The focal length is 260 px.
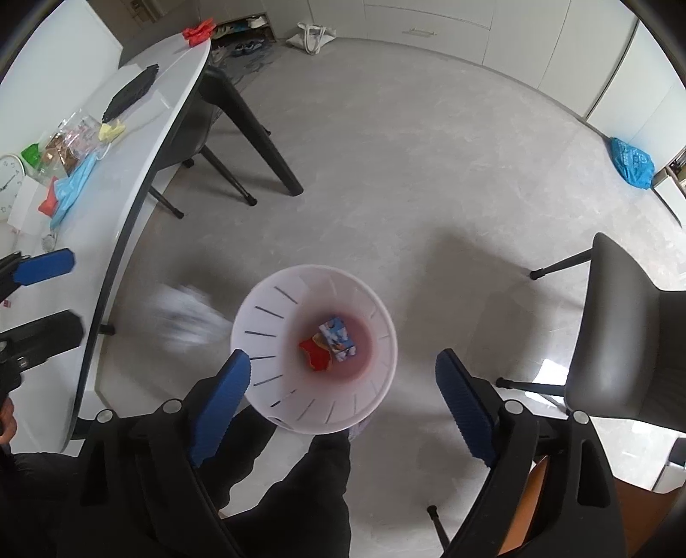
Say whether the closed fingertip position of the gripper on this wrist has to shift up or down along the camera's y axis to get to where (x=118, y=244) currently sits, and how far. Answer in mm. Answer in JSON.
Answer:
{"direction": "up", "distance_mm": 76}

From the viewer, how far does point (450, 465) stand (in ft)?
2.357

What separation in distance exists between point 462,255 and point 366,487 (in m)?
0.913

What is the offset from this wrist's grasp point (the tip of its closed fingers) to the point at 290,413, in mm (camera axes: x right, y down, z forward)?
(-84, 169, 247)

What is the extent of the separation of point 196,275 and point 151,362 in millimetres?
482

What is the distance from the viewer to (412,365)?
0.819 metres

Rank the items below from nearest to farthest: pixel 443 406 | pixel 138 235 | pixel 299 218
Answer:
pixel 443 406 → pixel 299 218 → pixel 138 235

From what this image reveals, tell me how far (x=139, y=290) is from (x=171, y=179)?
634 millimetres

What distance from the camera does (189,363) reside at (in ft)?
3.036

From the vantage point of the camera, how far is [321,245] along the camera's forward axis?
3.119 feet

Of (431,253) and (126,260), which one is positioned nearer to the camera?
(431,253)

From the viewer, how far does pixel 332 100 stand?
3.694 ft

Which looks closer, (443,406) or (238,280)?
(443,406)

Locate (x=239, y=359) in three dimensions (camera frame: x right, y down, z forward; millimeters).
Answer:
(-45, 33, 105)

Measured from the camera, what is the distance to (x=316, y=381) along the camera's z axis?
20.95 inches

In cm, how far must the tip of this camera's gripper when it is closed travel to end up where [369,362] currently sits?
45.4

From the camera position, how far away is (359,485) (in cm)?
74.5

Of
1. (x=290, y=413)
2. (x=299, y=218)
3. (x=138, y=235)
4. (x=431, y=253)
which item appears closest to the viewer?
(x=290, y=413)

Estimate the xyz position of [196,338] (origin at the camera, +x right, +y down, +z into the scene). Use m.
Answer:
(-0.595, 0.223, 0.944)

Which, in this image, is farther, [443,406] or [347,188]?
[347,188]

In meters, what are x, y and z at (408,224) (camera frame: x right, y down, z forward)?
(0.238, -0.212, 0.923)

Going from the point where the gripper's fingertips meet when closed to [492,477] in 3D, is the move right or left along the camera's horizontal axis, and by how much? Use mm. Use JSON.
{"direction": "right", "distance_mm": 37}

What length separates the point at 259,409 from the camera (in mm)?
342

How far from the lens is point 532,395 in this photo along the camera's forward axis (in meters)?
0.729

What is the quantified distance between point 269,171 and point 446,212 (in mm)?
764

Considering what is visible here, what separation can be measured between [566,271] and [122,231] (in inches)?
50.82

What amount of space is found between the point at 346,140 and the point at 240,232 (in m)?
0.608
